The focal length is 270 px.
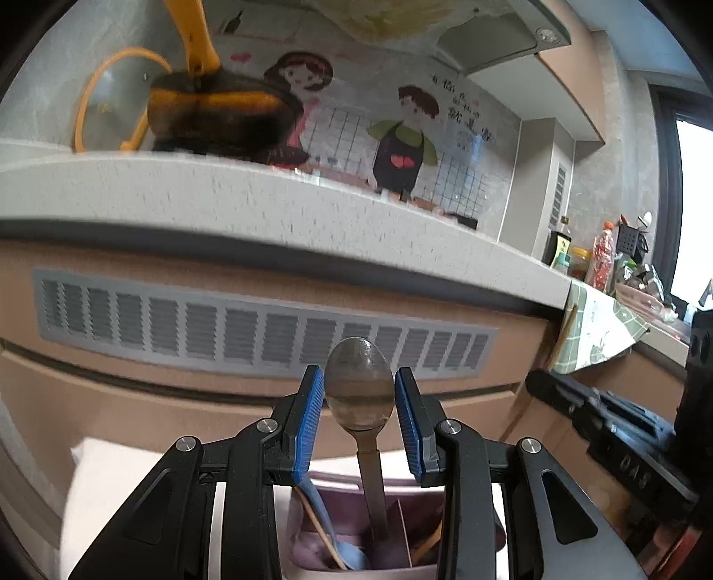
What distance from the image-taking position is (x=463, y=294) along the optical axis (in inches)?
12.29

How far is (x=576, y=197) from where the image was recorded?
830 mm

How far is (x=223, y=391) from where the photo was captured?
24.9 centimetres

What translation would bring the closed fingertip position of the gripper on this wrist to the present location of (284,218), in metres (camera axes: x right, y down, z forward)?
(-0.054, -0.096, 0.062)

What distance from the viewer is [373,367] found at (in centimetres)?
12.7

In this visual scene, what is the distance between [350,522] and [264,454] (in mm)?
225

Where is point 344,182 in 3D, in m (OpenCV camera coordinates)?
(-0.037, -0.356, 0.769)

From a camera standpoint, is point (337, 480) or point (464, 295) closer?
point (337, 480)

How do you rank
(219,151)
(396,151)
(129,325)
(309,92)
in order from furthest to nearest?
(396,151)
(309,92)
(219,151)
(129,325)

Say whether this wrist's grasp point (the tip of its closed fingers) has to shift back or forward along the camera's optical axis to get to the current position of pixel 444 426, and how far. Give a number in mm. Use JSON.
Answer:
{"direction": "back", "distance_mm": 54}

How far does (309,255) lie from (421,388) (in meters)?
0.227

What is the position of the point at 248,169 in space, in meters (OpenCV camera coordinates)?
(-0.078, -0.095, 0.170)

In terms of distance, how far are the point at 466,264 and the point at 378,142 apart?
0.667 meters

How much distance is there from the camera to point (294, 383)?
0.895 feet

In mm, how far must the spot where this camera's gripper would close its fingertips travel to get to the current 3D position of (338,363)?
10

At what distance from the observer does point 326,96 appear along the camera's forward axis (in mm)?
648

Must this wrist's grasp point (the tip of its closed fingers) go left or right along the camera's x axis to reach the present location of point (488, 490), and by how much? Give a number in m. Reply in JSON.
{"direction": "right", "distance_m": 0.032}

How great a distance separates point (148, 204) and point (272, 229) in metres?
0.102

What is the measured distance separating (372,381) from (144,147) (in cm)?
60.4

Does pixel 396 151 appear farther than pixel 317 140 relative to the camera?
Yes

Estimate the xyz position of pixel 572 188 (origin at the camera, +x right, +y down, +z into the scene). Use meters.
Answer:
(0.938, -0.492, 0.844)

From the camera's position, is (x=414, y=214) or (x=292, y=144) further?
(x=292, y=144)

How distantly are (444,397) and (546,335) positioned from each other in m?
0.246

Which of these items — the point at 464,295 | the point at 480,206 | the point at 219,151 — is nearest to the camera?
the point at 464,295

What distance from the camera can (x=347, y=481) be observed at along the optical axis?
20.3cm

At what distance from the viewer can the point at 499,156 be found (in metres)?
0.908

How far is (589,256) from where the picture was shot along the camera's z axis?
2.377 ft
